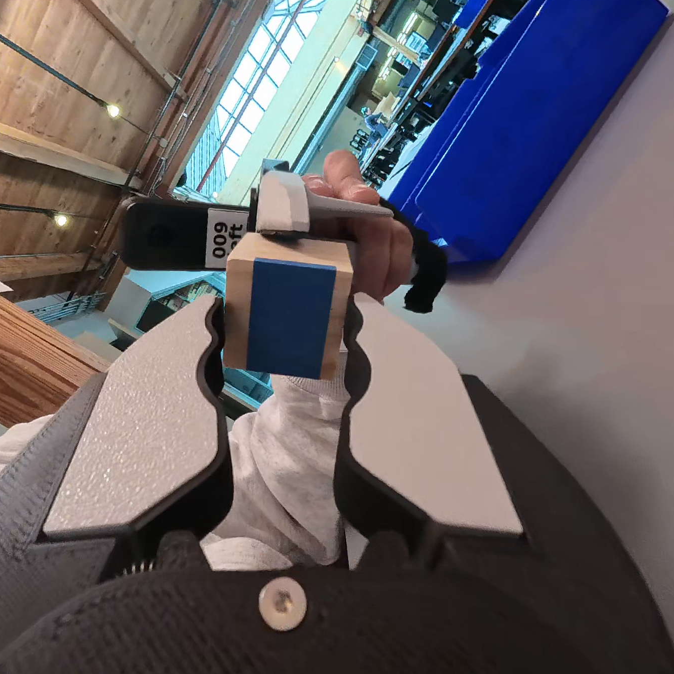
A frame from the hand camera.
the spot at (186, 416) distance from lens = 0.08 metres
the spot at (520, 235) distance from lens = 0.40 metres
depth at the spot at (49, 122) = 3.26 metres
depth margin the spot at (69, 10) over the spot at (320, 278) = 2.66 metres
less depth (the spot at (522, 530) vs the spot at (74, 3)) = the spot at (522, 530)
